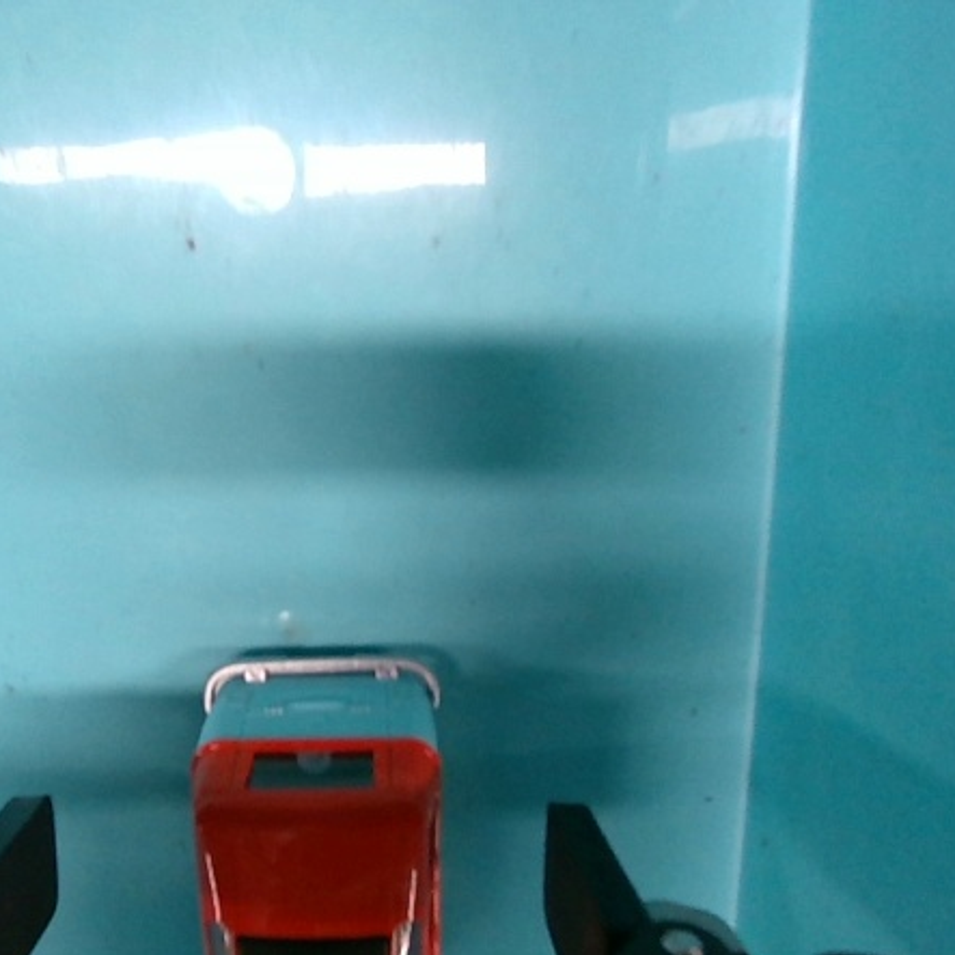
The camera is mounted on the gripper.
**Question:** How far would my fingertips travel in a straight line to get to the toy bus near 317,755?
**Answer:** Roughly 1.5 centimetres.

